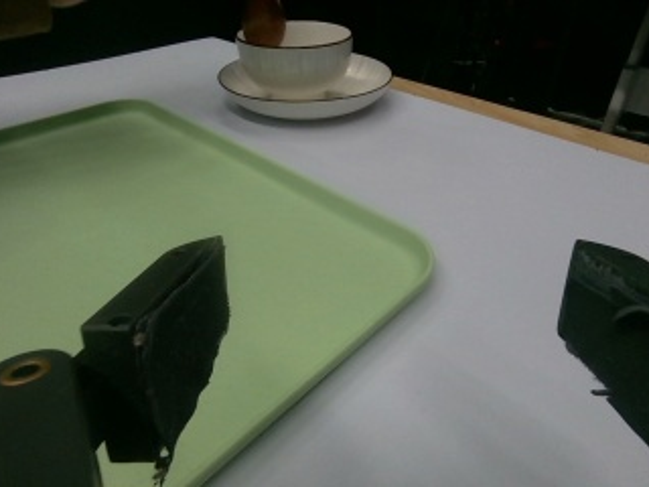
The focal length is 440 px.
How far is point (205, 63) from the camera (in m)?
0.589
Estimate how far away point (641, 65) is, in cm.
145.1
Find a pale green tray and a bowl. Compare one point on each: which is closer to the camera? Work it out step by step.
Pale green tray: at (61, 197), depth ≈ 31.5 cm
Bowl: at (295, 67), depth ≈ 39.8 cm
Depths: 31.5 < 39.8
Closer: pale green tray
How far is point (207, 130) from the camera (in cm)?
38.1
